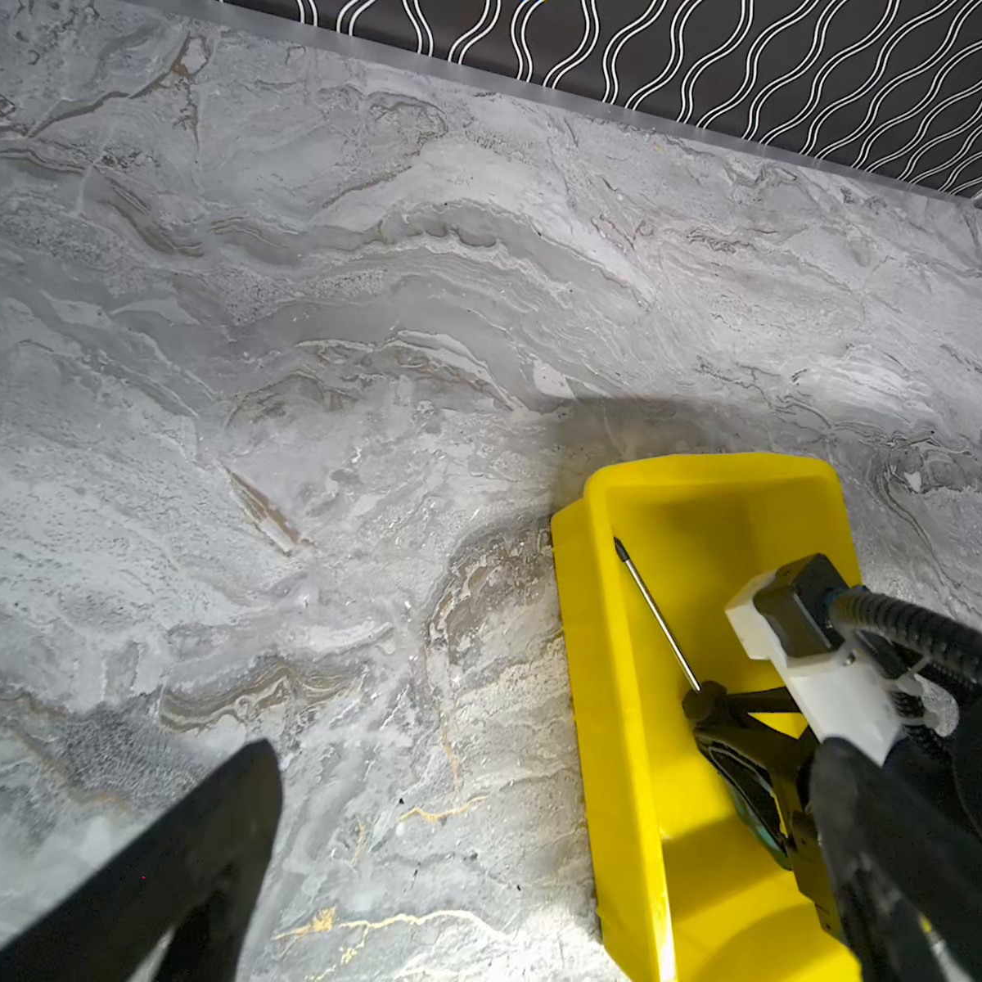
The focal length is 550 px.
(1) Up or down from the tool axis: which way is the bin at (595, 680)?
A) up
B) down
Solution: B
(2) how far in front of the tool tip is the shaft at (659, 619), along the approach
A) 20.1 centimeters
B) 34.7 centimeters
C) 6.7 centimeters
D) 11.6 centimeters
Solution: A
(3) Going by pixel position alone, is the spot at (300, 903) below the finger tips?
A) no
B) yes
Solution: B
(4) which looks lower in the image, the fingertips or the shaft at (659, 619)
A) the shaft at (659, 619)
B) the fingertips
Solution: B
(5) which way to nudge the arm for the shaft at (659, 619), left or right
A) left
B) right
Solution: B
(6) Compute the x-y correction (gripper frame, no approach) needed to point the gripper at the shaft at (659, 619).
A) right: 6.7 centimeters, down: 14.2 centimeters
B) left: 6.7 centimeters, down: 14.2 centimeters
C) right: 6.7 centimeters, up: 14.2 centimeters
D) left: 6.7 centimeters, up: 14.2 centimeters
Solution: A
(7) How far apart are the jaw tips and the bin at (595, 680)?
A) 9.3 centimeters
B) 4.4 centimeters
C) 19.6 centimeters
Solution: C
